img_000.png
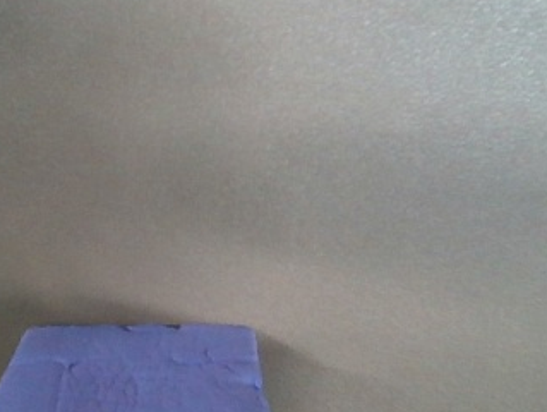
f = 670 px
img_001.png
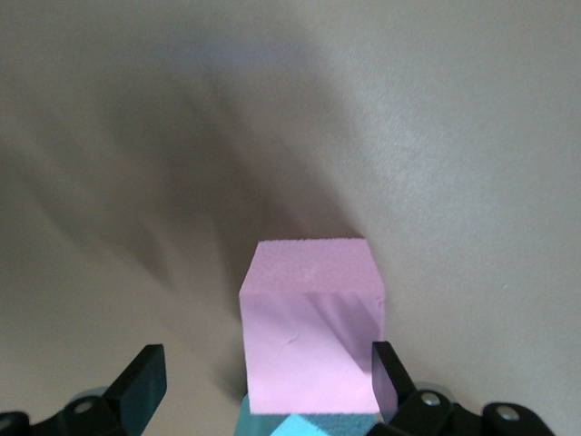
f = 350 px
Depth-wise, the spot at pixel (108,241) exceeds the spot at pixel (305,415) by 1.5 in.
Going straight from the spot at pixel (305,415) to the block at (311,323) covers 2.2 in.
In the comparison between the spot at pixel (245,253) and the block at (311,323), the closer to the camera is the block at (311,323).
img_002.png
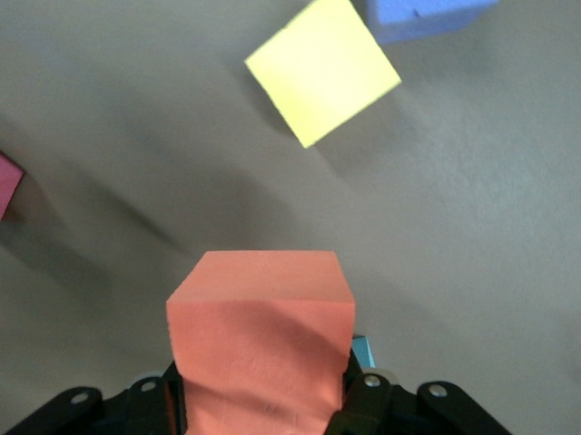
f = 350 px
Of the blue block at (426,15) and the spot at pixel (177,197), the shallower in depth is the blue block at (426,15).
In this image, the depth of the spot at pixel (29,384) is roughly 13.6 in.
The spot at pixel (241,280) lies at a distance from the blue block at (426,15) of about 6.4 in.
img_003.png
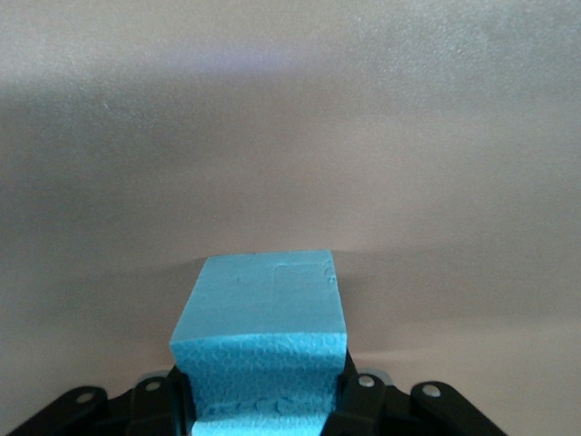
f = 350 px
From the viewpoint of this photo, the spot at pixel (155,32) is 5.3 in away.
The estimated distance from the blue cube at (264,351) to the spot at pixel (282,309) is 0.6 in.
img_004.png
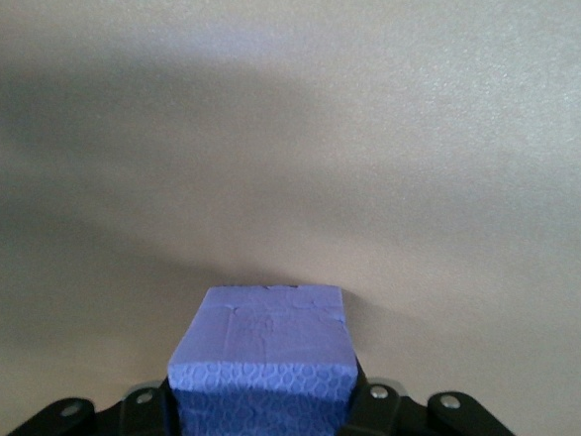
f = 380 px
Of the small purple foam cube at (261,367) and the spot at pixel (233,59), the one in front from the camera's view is the small purple foam cube at (261,367).
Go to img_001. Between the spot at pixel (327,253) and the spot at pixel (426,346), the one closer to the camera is the spot at pixel (327,253).
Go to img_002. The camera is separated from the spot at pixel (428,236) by 10.4 in.
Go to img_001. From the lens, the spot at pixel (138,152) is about 7.4 in away.
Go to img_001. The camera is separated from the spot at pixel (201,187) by 7.5 in.
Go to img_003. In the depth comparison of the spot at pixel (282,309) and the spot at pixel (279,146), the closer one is the spot at pixel (282,309).
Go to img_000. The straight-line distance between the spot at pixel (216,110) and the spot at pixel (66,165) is 1.5 in.
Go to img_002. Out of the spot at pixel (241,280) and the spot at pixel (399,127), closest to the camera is the spot at pixel (241,280).
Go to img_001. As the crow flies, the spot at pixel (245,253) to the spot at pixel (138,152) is 3.1 in.
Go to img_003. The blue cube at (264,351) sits 4.4 in from the camera.
